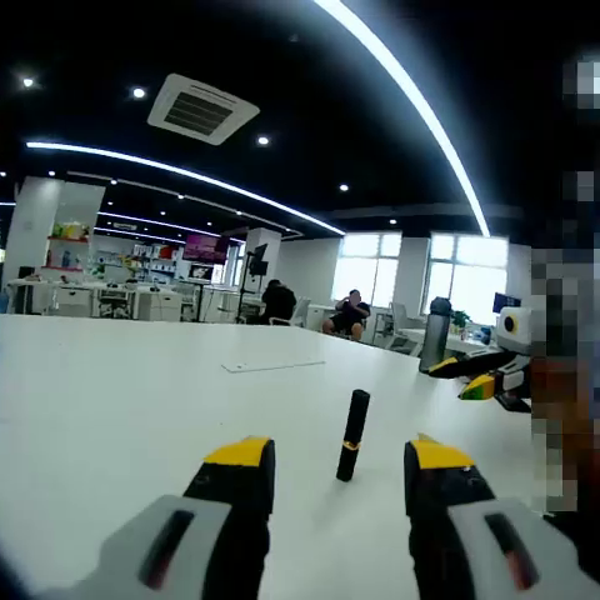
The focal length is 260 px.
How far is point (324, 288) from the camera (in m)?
6.18
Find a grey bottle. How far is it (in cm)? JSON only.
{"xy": [431, 353], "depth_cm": 75.3}
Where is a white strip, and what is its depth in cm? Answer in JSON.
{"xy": [443, 143], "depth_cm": 192.0}
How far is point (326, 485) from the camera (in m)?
0.23
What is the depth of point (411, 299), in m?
5.06
